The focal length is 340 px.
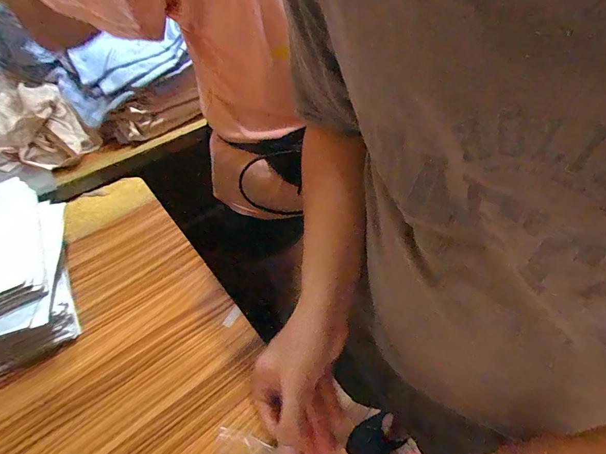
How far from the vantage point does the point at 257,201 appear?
0.661 metres

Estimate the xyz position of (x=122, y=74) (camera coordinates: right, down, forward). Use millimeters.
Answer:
(-338, -290, 686)

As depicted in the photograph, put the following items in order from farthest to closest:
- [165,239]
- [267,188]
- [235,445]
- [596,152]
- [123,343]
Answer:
[267,188], [165,239], [123,343], [235,445], [596,152]

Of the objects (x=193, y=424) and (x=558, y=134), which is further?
(x=193, y=424)

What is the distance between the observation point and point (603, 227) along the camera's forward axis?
0.490ft

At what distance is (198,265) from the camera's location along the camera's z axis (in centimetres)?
52.0

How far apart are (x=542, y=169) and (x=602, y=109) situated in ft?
0.114

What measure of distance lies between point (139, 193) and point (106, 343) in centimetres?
26.9

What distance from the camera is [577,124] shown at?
0.459ft

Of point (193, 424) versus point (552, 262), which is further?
point (193, 424)

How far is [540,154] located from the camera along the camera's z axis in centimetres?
15.7

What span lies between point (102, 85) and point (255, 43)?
38.9 centimetres

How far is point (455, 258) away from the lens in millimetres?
249

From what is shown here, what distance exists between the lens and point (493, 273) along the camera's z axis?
22.7 centimetres

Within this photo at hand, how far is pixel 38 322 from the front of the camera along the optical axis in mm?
387

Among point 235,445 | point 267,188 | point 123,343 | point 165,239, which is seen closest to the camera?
point 235,445

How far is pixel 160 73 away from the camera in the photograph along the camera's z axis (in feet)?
2.308

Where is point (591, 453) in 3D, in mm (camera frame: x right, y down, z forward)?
(204, 160, 227)

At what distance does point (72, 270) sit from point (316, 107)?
0.429m

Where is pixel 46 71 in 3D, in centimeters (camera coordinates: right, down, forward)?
(-49.2, -30.1, 71.3)

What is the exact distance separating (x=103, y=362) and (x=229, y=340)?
0.151 meters

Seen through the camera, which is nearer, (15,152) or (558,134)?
(558,134)

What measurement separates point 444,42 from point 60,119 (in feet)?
2.403
